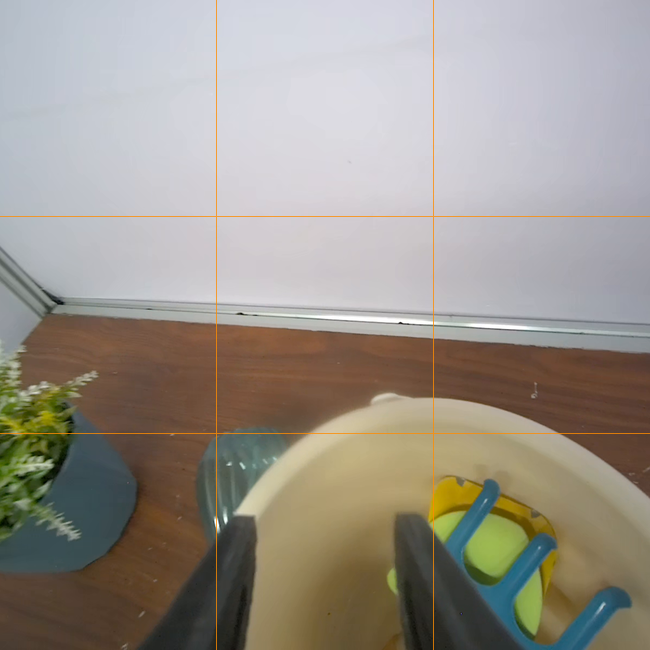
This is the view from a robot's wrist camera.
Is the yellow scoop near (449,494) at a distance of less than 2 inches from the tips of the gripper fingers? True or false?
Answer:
False
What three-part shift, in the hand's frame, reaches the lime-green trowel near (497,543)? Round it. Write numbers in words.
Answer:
Three inches right; three inches down; two inches forward
